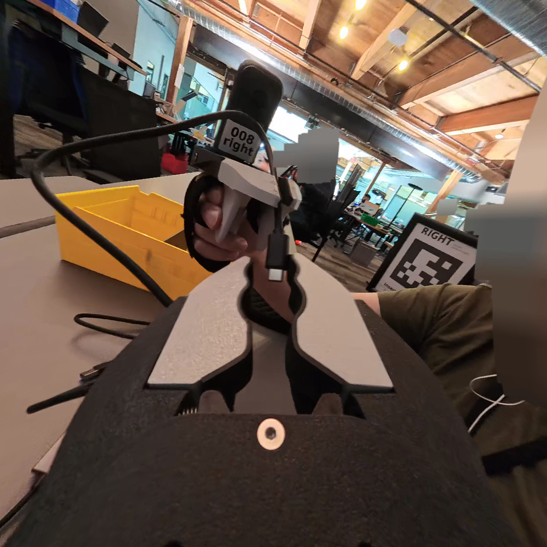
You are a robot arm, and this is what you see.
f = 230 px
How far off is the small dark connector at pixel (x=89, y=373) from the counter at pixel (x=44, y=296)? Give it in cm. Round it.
They're about 14 cm apart.
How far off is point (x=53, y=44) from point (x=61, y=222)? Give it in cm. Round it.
They're about 305 cm apart.
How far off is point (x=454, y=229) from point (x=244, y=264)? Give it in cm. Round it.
They're about 76 cm apart.
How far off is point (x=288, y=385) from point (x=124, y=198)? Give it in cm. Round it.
They're about 48 cm apart.
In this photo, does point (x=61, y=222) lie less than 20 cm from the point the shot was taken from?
nope
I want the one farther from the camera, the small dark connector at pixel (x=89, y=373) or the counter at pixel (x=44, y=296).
The counter, it's more distant.
